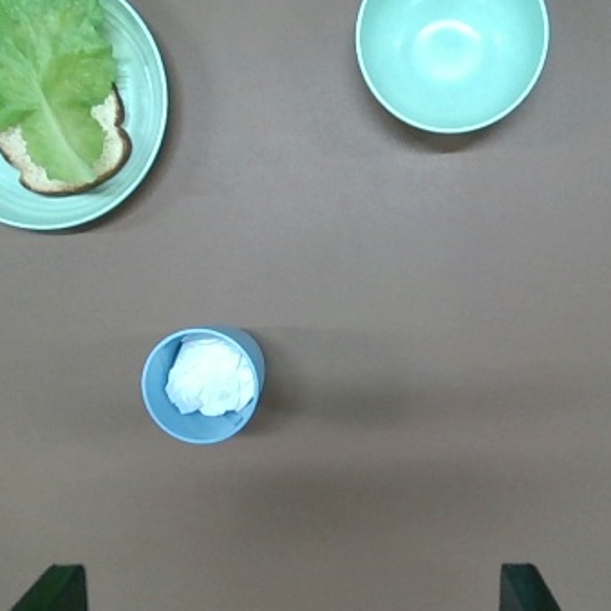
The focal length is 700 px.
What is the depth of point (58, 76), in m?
0.52
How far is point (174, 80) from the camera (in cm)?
54.6
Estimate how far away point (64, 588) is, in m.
0.14
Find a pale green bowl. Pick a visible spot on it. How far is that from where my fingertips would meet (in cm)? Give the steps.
Where the fingertips would meet: at (296, 580), depth ≈ 16.4 cm
Pale green bowl: at (452, 31), depth ≈ 52.8 cm
Ahead = object depth - fingertip depth = 52.8 - 16.4 = 36.4 cm
Right of the fingertips ≈ 9.6 cm
Down from the fingertips ≈ -27.7 cm
Straight-line distance = sqrt(ahead^2 + right^2 + down^2) = sqrt(36.4^2 + 9.6^2 + (-27.7)^2) = 46.7 cm
